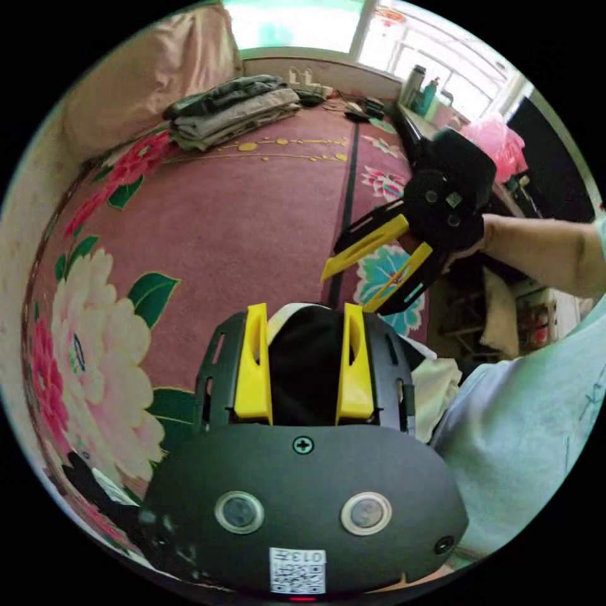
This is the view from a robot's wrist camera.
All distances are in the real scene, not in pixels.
Prompt: Straight-line distance, pixel column 173, row 358 to pixel column 253, row 274?
Response: 17.7 centimetres.

Prompt: What's the depth to pixel column 261, row 233?
Response: 27.7 centimetres.

Prompt: farther from camera: pixel column 175, row 254 or pixel column 165, row 404?
Response: Pixel column 175, row 254.

